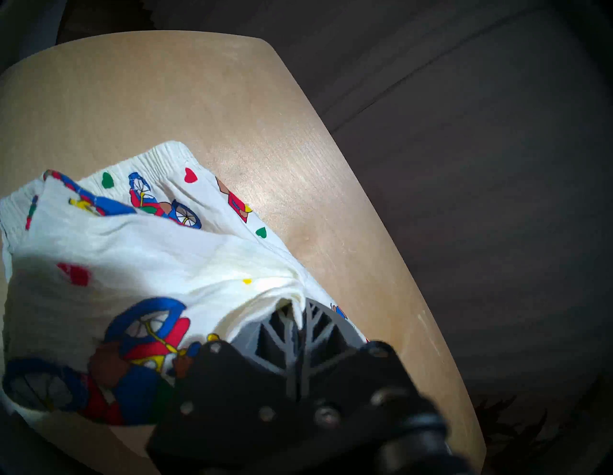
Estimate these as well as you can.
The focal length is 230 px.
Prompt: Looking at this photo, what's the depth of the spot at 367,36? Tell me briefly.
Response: Relative to the camera, the spot at 367,36 sits at a depth of 25 in.

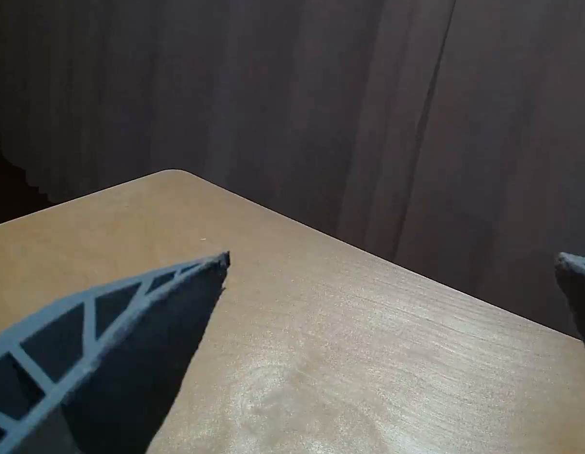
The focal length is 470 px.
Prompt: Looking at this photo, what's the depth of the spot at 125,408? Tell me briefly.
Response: Relative to the camera, the spot at 125,408 sits at a depth of 3 in.

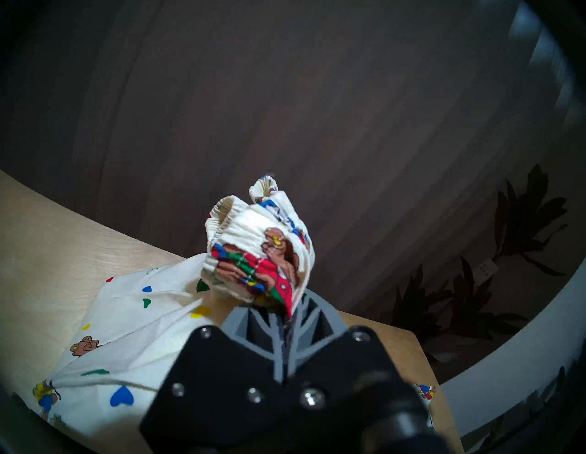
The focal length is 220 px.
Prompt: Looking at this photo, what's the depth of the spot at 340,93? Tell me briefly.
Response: Relative to the camera, the spot at 340,93 sits at a depth of 28 in.

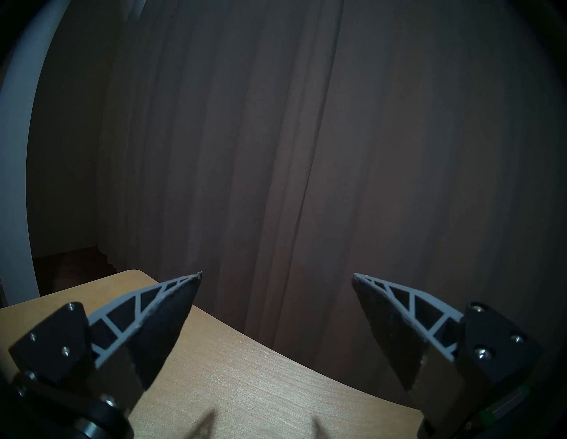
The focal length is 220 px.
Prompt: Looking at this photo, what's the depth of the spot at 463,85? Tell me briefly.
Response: Relative to the camera, the spot at 463,85 sits at a depth of 20 in.

